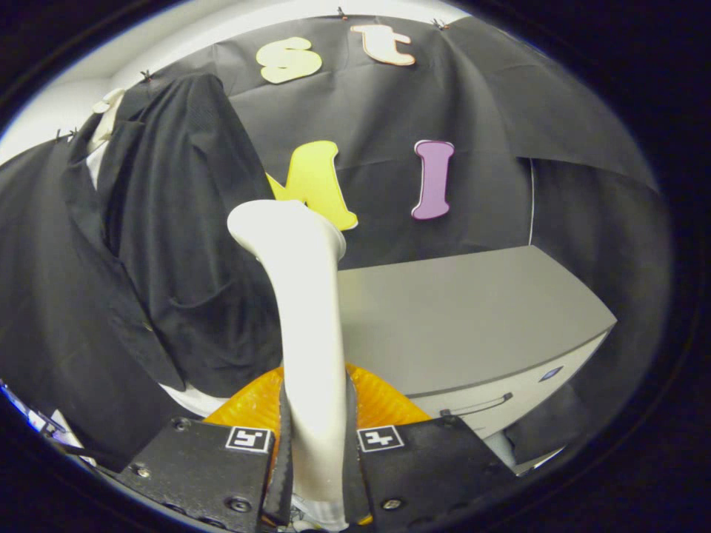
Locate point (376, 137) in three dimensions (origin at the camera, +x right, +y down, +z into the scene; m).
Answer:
(0.081, -0.455, 0.633)

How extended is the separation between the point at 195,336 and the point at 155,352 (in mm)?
132

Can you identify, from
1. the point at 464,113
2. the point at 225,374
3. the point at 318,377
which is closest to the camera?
the point at 318,377

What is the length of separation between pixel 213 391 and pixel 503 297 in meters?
0.52

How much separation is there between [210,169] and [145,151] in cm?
12.2

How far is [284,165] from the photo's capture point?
2.030 feet

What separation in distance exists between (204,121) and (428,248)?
814 millimetres

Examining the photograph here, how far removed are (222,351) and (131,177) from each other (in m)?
0.33

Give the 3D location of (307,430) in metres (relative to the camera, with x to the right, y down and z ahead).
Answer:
(-0.018, 0.085, 0.081)

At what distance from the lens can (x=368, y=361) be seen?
258 millimetres

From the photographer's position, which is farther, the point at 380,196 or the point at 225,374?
the point at 380,196

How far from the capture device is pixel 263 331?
0.31 meters

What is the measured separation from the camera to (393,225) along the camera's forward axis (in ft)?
2.58

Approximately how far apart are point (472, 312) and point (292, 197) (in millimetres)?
588

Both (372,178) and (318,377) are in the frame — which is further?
(372,178)

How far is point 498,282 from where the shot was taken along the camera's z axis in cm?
34.7

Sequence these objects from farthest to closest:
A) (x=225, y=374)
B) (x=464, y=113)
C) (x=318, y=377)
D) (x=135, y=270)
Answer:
(x=464, y=113), (x=225, y=374), (x=135, y=270), (x=318, y=377)

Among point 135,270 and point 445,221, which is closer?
point 135,270

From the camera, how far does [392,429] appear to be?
2.61 inches

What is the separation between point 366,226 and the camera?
768mm

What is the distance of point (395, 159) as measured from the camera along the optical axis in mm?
678

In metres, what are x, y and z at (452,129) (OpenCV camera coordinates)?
(0.354, -0.532, 0.631)

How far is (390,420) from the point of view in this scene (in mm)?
78
